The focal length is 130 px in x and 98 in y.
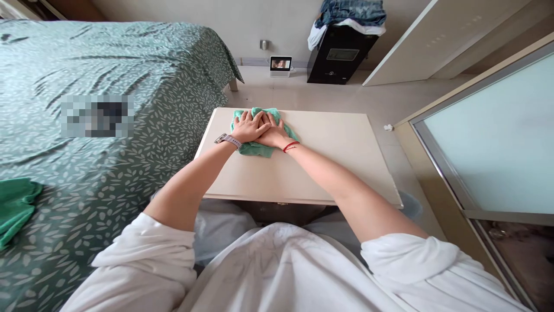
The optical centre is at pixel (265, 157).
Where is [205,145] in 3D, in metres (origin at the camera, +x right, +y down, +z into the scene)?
(-0.179, -0.049, 0.398)

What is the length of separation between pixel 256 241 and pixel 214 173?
0.642 ft

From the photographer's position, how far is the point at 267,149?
1.270 ft

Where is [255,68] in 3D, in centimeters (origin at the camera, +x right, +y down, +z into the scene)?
(-11.0, -127.7, 145.1)

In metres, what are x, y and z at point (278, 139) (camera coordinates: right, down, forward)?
(0.034, -0.066, 0.367)

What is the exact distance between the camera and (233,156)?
383 mm

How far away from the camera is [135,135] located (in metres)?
0.43

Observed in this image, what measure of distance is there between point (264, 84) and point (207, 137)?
1.36 metres

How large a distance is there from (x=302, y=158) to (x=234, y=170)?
0.597 ft

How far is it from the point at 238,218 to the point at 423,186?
58.91 inches

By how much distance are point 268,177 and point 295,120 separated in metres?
0.28

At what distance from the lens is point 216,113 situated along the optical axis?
46.7 centimetres

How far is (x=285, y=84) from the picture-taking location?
4.840 ft

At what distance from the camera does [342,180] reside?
23.6cm

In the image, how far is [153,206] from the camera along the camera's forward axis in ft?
0.64

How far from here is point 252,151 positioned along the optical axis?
1.263 ft

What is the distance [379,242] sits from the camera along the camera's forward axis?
0.16 meters
